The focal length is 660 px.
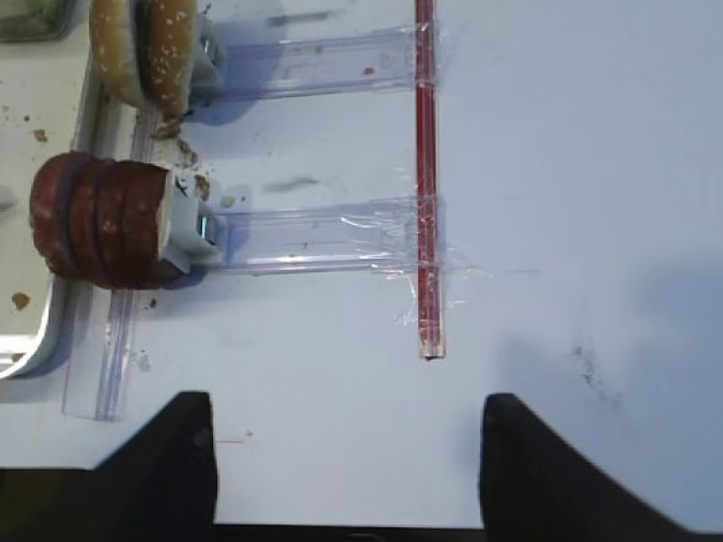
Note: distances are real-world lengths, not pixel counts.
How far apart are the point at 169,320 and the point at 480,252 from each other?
16.6cm

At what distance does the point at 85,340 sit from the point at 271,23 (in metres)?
0.21

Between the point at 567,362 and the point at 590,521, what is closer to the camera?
the point at 590,521

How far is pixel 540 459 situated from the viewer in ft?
0.30

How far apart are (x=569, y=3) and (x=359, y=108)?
130 mm

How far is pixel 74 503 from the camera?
0.08m

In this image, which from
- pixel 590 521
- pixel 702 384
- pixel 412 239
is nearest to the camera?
pixel 590 521

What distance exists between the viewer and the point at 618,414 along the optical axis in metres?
0.30

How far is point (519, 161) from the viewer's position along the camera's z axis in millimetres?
344

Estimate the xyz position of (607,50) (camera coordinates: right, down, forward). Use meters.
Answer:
(0.132, -0.118, 0.356)

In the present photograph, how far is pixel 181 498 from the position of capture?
3.90 inches

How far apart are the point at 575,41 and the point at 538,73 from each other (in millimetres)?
27

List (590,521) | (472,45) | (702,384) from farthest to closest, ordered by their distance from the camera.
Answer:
(472,45)
(702,384)
(590,521)

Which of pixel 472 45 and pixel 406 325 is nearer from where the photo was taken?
pixel 406 325

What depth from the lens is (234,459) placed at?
1.051 feet

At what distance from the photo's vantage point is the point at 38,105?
1.315 ft

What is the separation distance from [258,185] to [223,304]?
6.9 cm

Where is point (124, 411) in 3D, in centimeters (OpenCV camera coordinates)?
(-12.1, 7.2, 33.6)

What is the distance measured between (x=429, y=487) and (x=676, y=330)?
13.4 centimetres

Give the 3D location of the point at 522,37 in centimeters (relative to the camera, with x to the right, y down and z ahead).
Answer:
(8.9, -13.0, 36.6)

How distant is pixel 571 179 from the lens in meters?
0.34

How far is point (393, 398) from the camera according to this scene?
0.32 metres

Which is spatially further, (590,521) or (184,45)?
(184,45)
